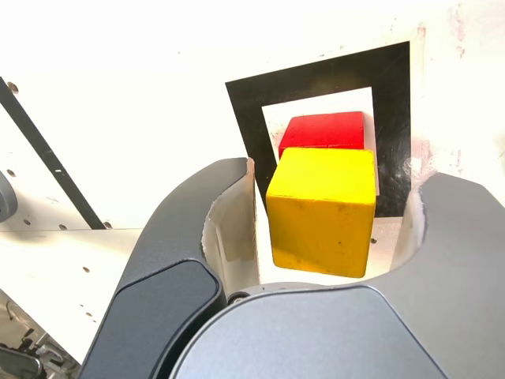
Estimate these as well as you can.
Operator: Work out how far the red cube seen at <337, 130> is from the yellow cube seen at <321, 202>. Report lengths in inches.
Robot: 2.3
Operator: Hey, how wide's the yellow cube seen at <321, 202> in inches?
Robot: 1.5
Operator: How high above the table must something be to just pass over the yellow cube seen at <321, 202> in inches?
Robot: 3.4
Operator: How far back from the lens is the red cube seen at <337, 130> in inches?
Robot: 6.1
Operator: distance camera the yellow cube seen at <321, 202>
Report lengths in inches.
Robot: 4.4
